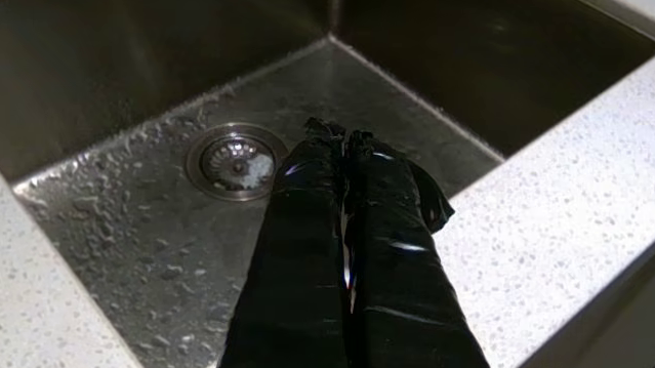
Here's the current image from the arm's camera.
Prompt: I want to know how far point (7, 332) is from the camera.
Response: Around 33.1 cm.

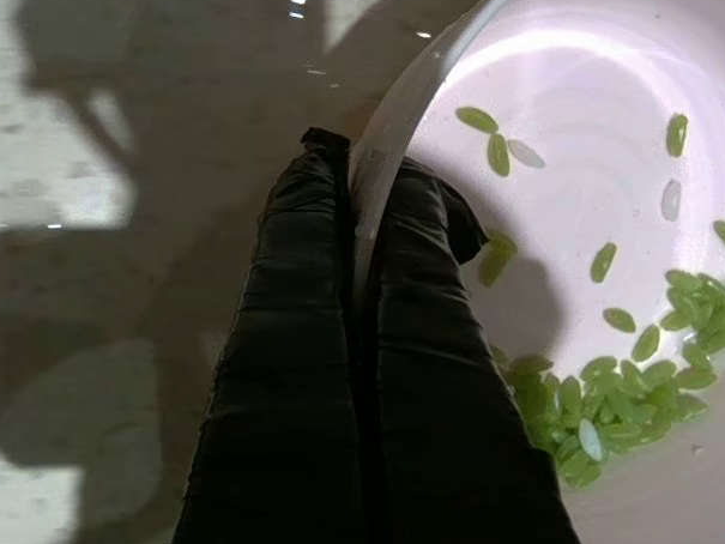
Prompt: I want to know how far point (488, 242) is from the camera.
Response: Around 17.5 cm.

